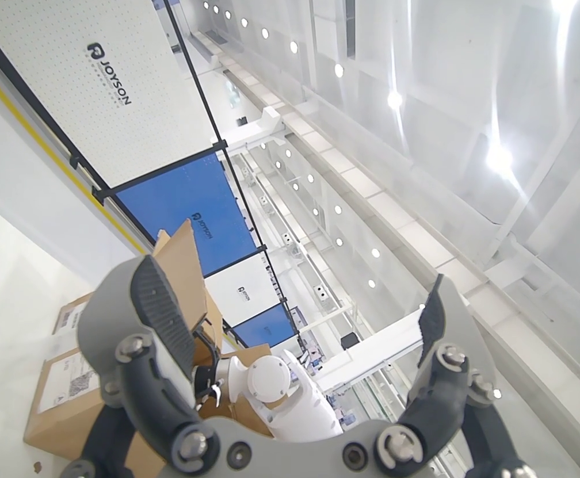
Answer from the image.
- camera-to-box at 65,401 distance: 1.0 feet
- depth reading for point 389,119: 17.8 feet
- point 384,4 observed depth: 14.8 feet
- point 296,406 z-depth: 1.4 feet
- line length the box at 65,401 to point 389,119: 20.0 feet
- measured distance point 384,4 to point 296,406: 19.6 feet
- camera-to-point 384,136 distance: 18.7 feet
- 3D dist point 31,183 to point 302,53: 22.5 feet
